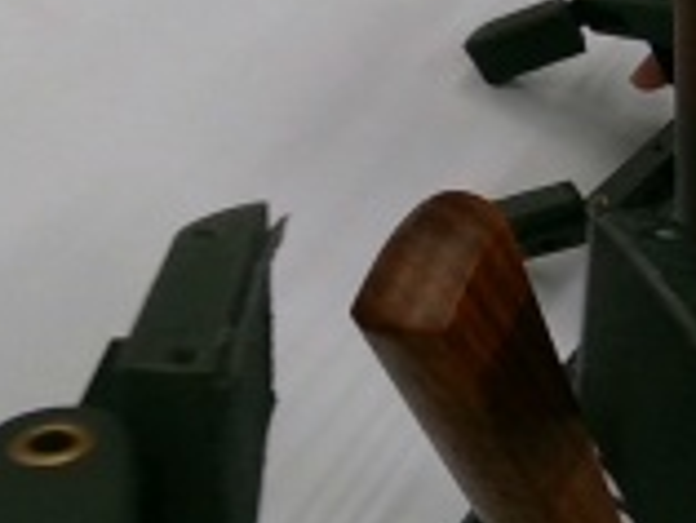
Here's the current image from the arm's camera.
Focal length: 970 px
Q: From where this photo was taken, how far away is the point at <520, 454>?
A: 10.0 cm
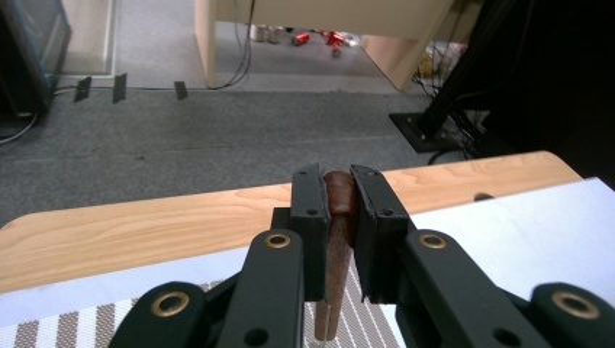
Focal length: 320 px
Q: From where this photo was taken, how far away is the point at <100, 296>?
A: 23.5 cm
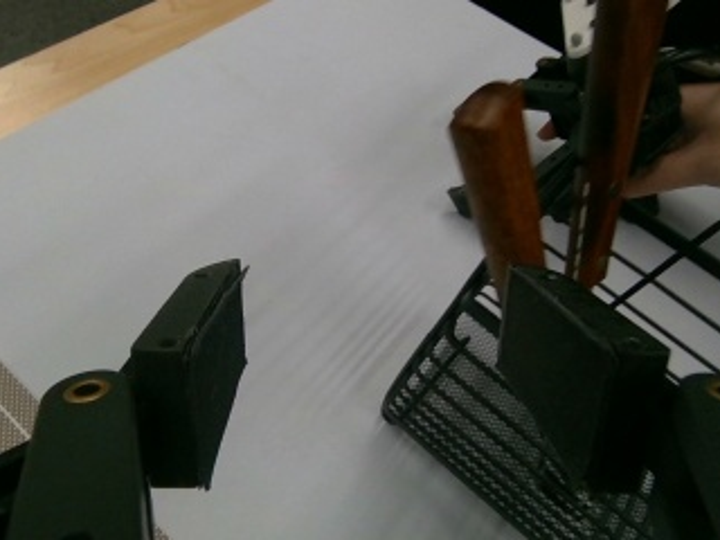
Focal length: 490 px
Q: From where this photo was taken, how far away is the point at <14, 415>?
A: 21.3 cm
